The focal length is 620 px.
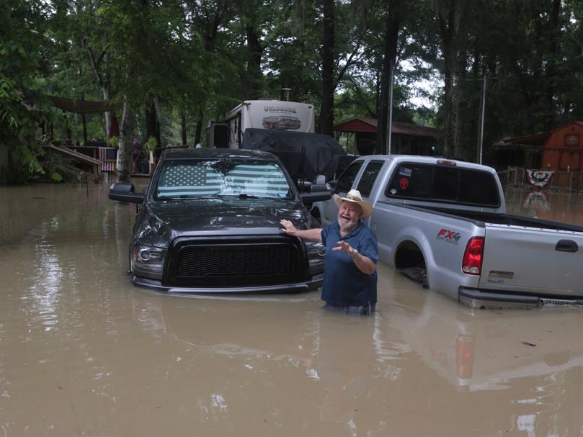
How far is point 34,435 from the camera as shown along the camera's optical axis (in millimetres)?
3554

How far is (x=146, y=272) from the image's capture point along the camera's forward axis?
21.2ft

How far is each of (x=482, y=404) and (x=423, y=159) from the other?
5051mm

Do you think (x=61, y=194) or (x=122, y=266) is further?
(x=61, y=194)

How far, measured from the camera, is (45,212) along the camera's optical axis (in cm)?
1517

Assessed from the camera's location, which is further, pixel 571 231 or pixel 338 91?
pixel 338 91

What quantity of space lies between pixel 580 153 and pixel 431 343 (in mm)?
28872

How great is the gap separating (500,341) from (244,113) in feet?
49.9

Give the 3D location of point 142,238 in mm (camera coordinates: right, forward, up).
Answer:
(-1557, 6494, -211)

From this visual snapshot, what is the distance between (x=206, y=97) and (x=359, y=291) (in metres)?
12.3

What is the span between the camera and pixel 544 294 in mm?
6338

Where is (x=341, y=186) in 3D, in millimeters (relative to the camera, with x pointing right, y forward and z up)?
(823, 10248, 536)

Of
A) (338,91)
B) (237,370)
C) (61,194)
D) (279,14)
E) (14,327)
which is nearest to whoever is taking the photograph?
(237,370)

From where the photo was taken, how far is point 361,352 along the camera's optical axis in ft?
17.1

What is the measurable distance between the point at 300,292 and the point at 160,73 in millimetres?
10534

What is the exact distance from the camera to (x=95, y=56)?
33.3m

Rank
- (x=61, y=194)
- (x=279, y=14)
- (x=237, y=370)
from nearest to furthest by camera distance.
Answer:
1. (x=237, y=370)
2. (x=61, y=194)
3. (x=279, y=14)

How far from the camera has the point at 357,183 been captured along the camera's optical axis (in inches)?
379

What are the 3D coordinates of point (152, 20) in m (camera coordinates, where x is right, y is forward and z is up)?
(-3.31, 14.88, 4.72)

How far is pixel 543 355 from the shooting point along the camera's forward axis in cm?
530

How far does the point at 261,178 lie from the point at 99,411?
443cm

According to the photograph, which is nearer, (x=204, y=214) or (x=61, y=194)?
(x=204, y=214)

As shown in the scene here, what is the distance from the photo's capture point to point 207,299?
21.0 ft
